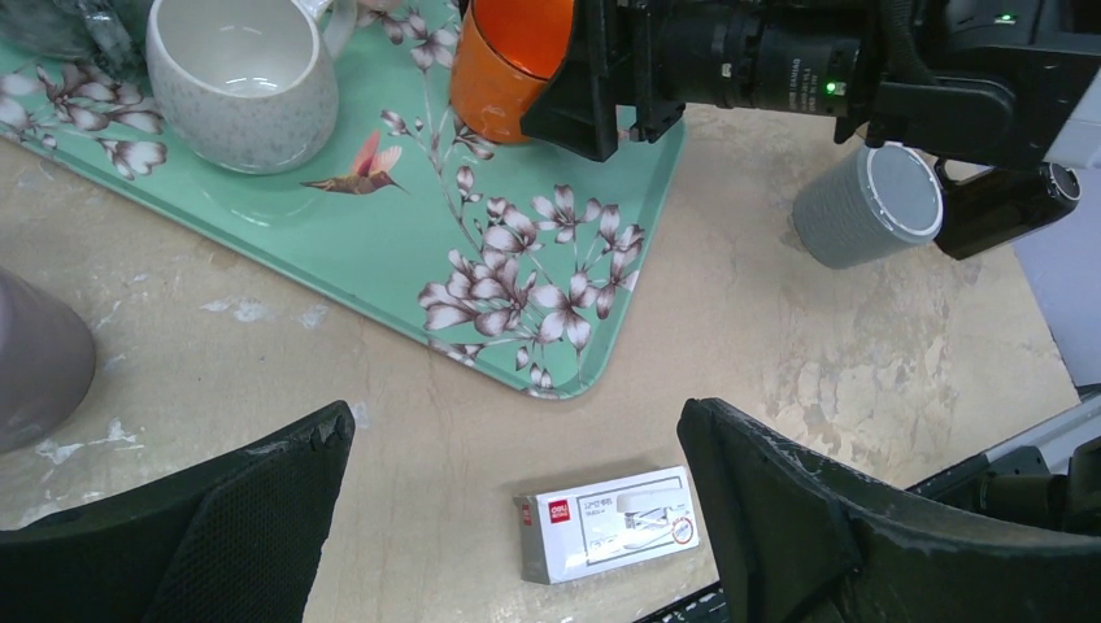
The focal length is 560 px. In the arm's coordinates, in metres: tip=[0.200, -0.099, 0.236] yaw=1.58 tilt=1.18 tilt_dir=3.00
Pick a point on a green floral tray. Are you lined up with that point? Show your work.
Green floral tray: at (483, 253)
Spot straight below the gripper: (413, 464)
Gap right in the picture ≈ 0.036 m
Gap up in the picture ≈ 0.147 m
Picture right, in the arm's axes = (cos(yaw), sin(yaw)) = (cos(1.58), sin(1.58)) = (-0.009, 1.000)
Picture up, in the arm's axes = (-sin(yaw), cos(yaw)) = (-1.000, -0.009)
Move = gap right × picture right + gap up × picture up = 0.036 × (-0.009, 1.000) + 0.147 × (-1.000, -0.009) = (-0.147, 0.035) m
Goal = tip + move = (0.200, -0.099) + (-0.147, 0.035) = (0.053, -0.064) m
Length of the move = √((-0.147)² + 0.035²) = 0.151 m
Lined up (within 0.02 m)? 0.151 ≥ 0.02, so no
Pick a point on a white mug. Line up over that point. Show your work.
White mug: at (239, 52)
Spot straight below the gripper: (413, 464)
Gap right in the picture ≈ -0.128 m
Gap up in the picture ≈ 0.223 m
Picture right, in the arm's axes = (cos(yaw), sin(yaw)) = (cos(1.58), sin(1.58)) = (-0.009, 1.000)
Picture up, in the arm's axes = (-sin(yaw), cos(yaw)) = (-1.000, -0.009)
Move = gap right × picture right + gap up × picture up = -0.128 × (-0.009, 1.000) + 0.223 × (-1.000, -0.009) = (-0.222, -0.130) m
Goal = tip + move = (0.200, -0.099) + (-0.222, -0.130) = (-0.022, -0.229) m
Length of the move = √((-0.222)² + (-0.130)²) = 0.257 m
Already lined up (within 0.02 m)? 0.257 ≥ 0.02, so no
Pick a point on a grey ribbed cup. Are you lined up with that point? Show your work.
Grey ribbed cup: at (869, 208)
Spot straight below the gripper: (413, 464)
Gap right in the picture ≈ 0.343 m
Gap up in the picture ≈ 0.212 m
Picture right, in the arm's axes = (cos(yaw), sin(yaw)) = (cos(1.58), sin(1.58)) = (-0.009, 1.000)
Picture up, in the arm's axes = (-sin(yaw), cos(yaw)) = (-1.000, -0.009)
Move = gap right × picture right + gap up × picture up = 0.343 × (-0.009, 1.000) + 0.212 × (-1.000, -0.009) = (-0.215, 0.341) m
Goal = tip + move = (0.200, -0.099) + (-0.215, 0.341) = (-0.015, 0.242) m
Length of the move = √((-0.215)² + 0.341²) = 0.403 m
Lined up (within 0.02 m)? 0.403 ≥ 0.02, so no
